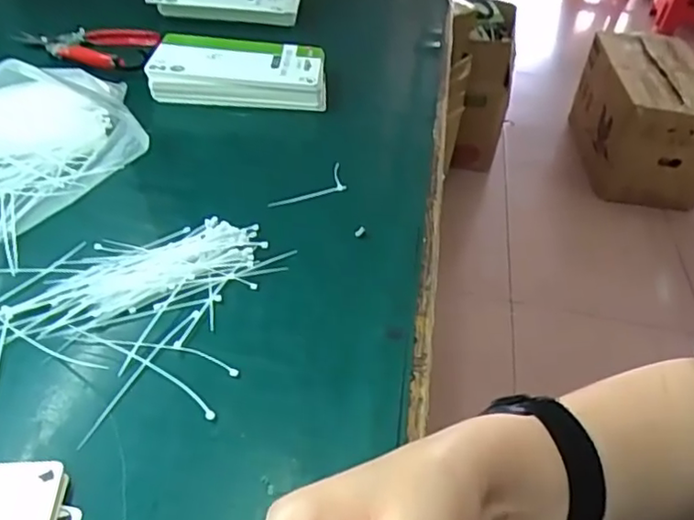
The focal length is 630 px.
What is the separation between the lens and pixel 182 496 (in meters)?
0.336

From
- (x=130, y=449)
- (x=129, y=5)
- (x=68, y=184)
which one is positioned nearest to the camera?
(x=130, y=449)

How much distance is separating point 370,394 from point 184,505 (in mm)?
127

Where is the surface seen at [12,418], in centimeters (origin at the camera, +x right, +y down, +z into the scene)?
(-19.5, 9.2, 36.5)

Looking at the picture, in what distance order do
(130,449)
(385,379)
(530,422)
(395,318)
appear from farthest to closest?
1. (395,318)
2. (385,379)
3. (130,449)
4. (530,422)

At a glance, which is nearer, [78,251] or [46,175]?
[78,251]

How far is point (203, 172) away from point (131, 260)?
139mm

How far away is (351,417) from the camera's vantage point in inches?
14.94

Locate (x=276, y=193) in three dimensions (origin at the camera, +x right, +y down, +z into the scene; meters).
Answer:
(-0.061, -0.058, 0.544)

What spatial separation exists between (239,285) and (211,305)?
2.7cm

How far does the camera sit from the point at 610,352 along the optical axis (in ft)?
5.223

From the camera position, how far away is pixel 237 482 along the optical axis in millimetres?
346

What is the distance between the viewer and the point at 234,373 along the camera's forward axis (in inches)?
15.69

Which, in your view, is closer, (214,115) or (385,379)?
(385,379)

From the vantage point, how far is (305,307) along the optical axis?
44.4 cm

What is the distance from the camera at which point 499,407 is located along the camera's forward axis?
0.965ft

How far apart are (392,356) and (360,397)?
4.2 cm

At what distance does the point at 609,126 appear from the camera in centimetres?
193.7

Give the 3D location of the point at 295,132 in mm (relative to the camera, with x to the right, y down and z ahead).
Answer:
(-53, -131, 645)

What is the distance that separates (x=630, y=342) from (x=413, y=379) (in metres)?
1.370

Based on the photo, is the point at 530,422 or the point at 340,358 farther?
the point at 340,358

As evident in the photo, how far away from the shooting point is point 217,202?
0.522 meters

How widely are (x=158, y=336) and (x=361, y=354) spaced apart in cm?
13.6
